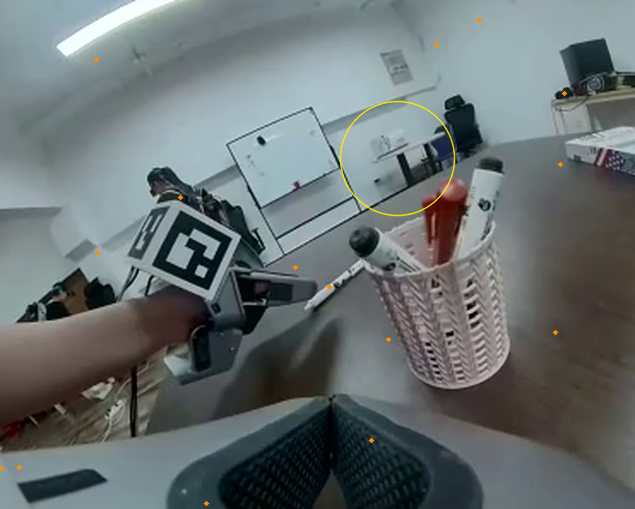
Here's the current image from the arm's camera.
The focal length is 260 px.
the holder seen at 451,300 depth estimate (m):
0.13
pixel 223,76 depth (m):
2.99
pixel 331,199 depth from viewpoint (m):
3.57
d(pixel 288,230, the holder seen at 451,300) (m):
3.40
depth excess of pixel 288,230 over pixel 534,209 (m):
3.18
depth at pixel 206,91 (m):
2.97
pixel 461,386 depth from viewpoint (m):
0.15
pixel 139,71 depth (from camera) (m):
2.60
